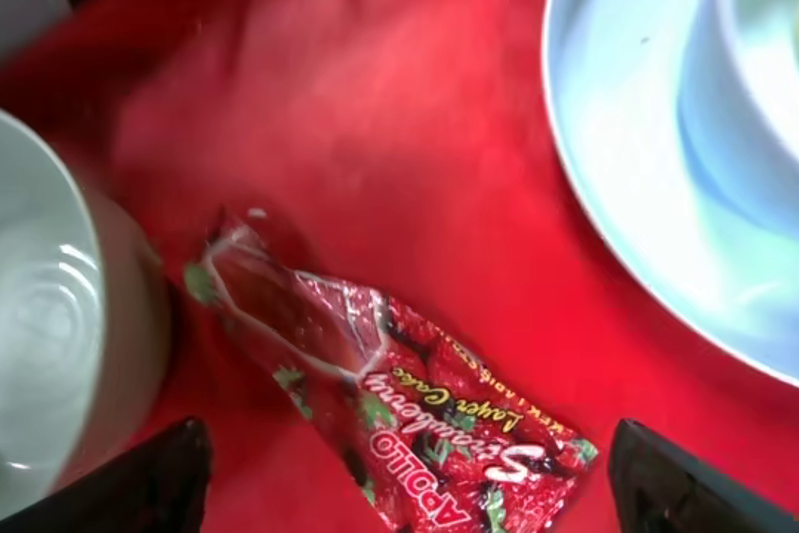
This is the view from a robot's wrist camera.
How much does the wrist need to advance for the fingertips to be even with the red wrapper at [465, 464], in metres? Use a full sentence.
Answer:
To be level with the red wrapper at [465, 464], the gripper must still advance 0.031 metres.
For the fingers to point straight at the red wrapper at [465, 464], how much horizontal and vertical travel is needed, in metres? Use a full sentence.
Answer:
Relative to where the gripper currently aims, the red wrapper at [465, 464] lies 0.016 metres to the right and 0.039 metres down.
